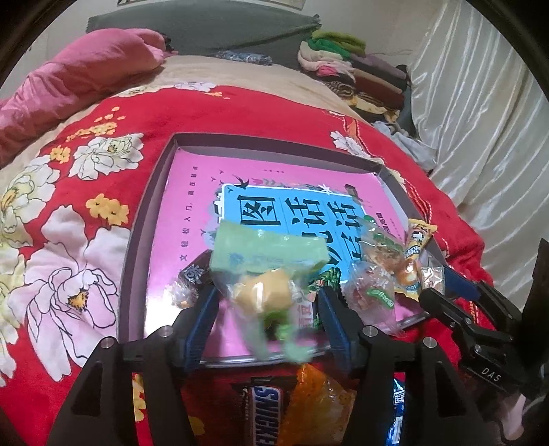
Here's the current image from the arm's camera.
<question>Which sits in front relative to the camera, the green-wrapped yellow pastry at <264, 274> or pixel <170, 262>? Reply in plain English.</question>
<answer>Of pixel <170, 262> and the green-wrapped yellow pastry at <264, 274>, the one nearer the lens is the green-wrapped yellow pastry at <264, 274>.</answer>
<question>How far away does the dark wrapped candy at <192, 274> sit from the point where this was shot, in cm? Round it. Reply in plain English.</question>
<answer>In camera coordinates, the dark wrapped candy at <192, 274> has a depth of 12 centimeters.</answer>
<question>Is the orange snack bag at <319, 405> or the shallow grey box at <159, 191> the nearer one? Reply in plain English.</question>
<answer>When the orange snack bag at <319, 405> and the shallow grey box at <159, 191> are compared by distance to the camera, the closer is the orange snack bag.</answer>
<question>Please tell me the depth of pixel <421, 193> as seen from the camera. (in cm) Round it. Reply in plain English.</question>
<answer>From where the picture was taken, pixel <421, 193> is about 32 centimeters away.</answer>
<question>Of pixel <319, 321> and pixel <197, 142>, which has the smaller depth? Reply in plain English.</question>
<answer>In this photo, of pixel <319, 321> and pixel <197, 142>, the one closer to the camera is pixel <319, 321>.</answer>
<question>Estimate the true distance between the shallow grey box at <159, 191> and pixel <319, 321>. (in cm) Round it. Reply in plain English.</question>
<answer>The distance from the shallow grey box at <159, 191> to pixel <319, 321> is 17 centimeters.</answer>
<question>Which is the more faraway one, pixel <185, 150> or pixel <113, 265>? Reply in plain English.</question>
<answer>Between pixel <185, 150> and pixel <113, 265>, the greater distance from the camera belongs to pixel <185, 150>.</answer>
